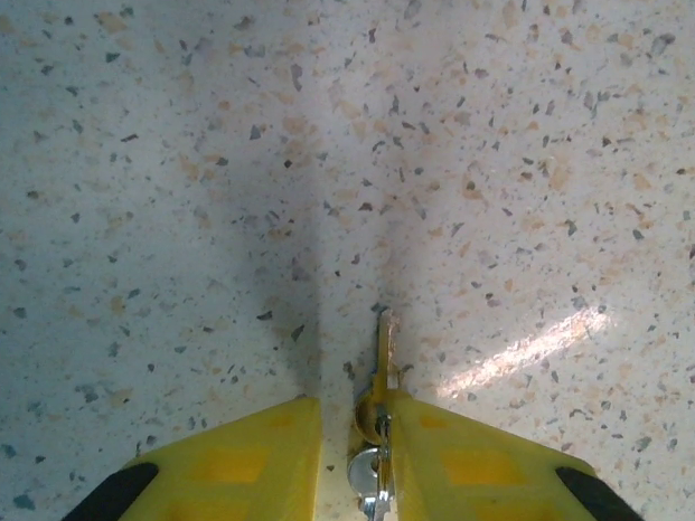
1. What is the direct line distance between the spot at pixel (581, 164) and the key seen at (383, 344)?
0.059 m
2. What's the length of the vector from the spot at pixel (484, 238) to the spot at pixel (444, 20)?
0.046 m
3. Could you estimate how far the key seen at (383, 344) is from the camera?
0.095 m
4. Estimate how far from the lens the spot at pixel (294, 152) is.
0.088 m
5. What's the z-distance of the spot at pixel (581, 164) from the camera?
0.096 m
